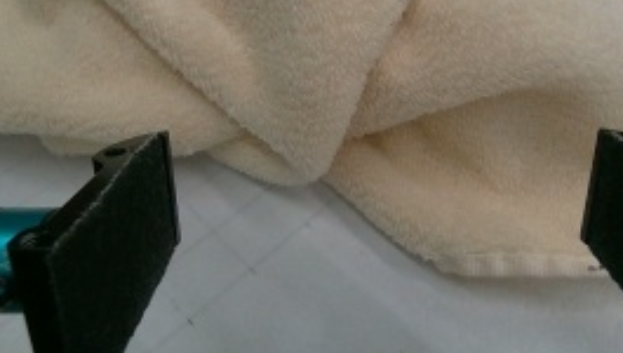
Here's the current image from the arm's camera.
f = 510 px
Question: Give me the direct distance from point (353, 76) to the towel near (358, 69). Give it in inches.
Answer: about 0.1 inches

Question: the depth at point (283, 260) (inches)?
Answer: about 6.4 inches

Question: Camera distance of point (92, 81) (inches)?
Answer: about 6.6 inches

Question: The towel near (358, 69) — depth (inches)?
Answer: about 5.5 inches

